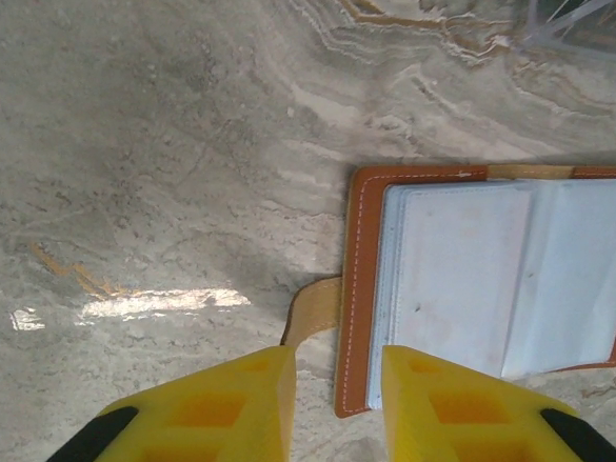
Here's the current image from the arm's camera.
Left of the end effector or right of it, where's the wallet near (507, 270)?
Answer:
Right
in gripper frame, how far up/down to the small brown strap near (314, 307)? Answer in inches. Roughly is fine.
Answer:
Down 1 in
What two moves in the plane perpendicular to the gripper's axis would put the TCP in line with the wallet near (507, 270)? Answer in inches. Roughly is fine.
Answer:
Right 3 in, down 1 in
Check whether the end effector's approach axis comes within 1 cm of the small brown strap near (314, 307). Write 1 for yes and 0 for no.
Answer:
0
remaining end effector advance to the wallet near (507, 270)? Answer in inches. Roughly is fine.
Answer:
3 in
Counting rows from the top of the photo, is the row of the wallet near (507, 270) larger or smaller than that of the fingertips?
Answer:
Smaller
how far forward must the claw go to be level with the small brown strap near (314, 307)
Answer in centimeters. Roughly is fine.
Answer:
5 cm
